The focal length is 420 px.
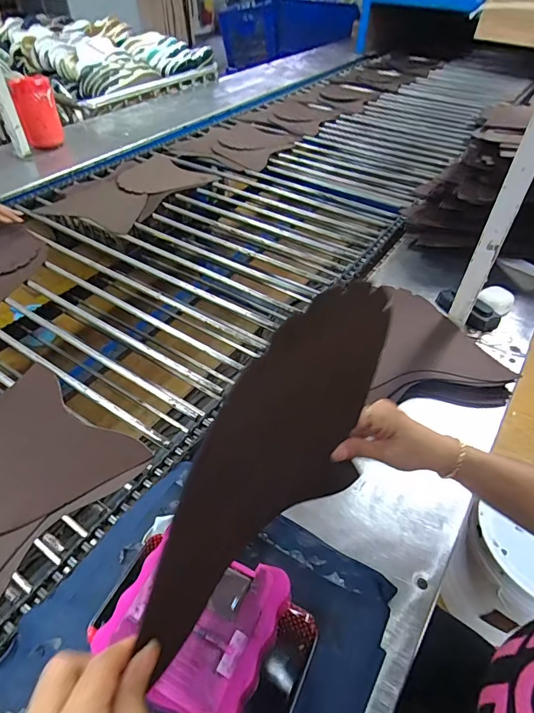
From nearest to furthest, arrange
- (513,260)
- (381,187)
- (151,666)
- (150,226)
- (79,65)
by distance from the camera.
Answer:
(151,666) → (513,260) → (150,226) → (381,187) → (79,65)

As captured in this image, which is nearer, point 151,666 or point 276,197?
point 151,666

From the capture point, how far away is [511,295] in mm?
749

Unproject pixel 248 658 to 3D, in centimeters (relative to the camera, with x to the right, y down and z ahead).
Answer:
(-1.2, 20.3, 27.5)

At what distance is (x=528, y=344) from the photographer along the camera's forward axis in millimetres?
692

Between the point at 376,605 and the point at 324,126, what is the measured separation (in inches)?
58.38

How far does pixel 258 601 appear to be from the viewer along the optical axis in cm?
29.8

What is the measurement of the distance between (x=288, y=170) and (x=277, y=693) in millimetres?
1216

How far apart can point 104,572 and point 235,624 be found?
0.691ft

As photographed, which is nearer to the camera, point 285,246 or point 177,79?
point 285,246

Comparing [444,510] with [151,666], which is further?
[444,510]

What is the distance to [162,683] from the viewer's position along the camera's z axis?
0.855 feet

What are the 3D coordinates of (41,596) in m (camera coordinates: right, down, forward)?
(-0.238, 0.253, 0.434)

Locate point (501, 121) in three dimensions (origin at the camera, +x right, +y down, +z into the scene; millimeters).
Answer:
(415, -414, 754)

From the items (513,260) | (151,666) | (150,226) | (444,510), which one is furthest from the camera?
(150,226)

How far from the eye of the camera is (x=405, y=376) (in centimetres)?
59.4

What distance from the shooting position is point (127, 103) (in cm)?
156.7

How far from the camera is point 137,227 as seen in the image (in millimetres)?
972

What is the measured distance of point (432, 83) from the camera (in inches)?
73.24

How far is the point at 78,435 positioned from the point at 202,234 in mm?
535

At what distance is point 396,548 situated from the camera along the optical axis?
457 millimetres

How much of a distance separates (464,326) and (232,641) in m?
0.594

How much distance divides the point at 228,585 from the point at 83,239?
0.858m
